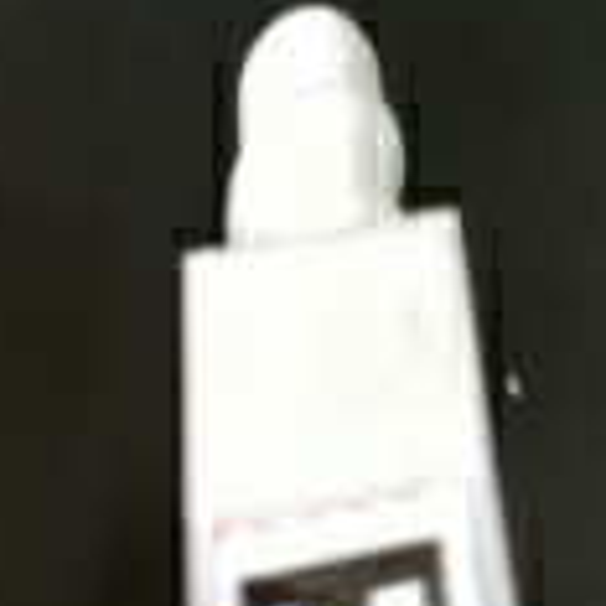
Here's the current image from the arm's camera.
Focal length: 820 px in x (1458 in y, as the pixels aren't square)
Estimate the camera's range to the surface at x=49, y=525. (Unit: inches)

The camera is 4.5 in from the surface at x=49, y=525.

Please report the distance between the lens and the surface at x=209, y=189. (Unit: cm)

13.1 cm, roughly.

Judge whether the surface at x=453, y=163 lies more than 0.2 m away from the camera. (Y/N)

N.

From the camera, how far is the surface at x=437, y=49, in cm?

It's 13.8 cm away.

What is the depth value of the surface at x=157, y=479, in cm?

11.5 cm from the camera.

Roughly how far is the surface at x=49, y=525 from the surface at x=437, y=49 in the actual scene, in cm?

That's roughly 7.4 cm.

